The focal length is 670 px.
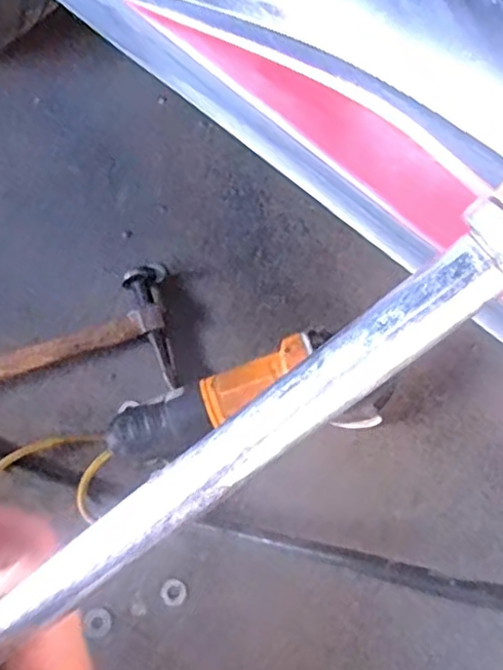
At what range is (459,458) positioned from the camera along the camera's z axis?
67.9 centimetres

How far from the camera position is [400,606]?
62.5 cm

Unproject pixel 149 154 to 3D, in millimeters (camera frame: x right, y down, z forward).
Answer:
(-124, -220, 835)

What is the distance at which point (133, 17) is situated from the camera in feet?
1.16

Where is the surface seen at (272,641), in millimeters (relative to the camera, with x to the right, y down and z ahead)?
(20, 291, 627)

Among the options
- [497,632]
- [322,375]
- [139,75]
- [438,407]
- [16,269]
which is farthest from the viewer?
[139,75]

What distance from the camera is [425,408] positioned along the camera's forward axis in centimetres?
69.4

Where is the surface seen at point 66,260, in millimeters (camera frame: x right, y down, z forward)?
(-210, -85, 778)

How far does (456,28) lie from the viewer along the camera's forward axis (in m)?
0.20

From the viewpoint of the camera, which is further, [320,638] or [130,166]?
[130,166]

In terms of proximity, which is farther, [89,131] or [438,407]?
[89,131]

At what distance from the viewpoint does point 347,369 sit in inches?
6.12

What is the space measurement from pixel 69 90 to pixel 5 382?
1.271ft

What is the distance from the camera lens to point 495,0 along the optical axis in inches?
6.74

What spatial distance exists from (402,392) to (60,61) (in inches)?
23.27

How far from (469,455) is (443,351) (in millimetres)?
111

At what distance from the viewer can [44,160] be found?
2.686 ft

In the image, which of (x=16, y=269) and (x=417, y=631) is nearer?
(x=417, y=631)

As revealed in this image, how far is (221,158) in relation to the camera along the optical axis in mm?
817

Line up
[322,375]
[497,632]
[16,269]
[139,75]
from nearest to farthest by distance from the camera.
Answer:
[322,375] < [497,632] < [16,269] < [139,75]

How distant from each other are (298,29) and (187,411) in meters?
0.43

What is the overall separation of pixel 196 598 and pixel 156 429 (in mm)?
167

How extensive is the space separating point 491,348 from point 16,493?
1.665 feet
